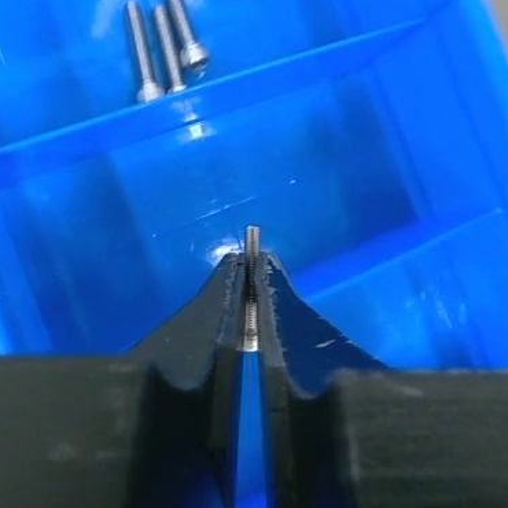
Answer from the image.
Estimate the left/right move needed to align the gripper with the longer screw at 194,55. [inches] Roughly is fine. left 1 inch
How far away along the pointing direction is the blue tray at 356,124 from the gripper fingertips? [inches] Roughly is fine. 5 inches
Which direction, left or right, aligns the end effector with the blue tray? right
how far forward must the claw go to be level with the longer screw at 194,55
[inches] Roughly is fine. 5 inches
